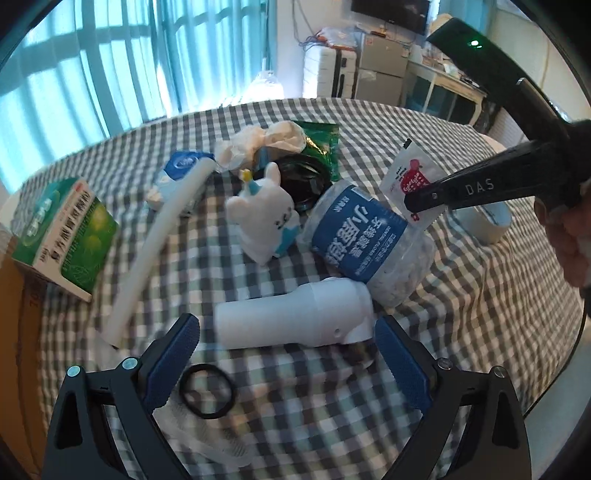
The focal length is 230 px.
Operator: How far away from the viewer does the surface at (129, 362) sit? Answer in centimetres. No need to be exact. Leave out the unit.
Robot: 6
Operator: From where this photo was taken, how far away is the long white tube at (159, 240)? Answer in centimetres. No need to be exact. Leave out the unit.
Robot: 17
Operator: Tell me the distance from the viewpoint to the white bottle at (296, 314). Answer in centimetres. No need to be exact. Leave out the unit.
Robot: 13
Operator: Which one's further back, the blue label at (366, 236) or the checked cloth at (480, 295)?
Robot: checked cloth
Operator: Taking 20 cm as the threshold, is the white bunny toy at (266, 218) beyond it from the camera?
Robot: no
